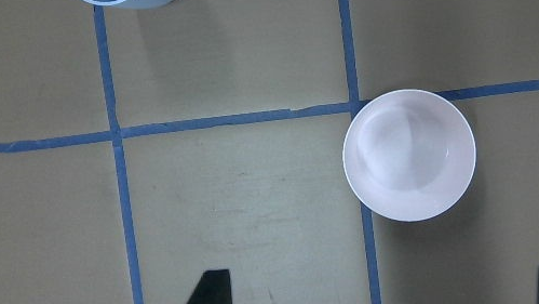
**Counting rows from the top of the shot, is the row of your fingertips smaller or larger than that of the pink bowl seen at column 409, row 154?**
The row number is larger for the fingertips.

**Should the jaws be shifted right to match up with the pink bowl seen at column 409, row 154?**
yes

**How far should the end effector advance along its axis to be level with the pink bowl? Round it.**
Estimated 13 in.

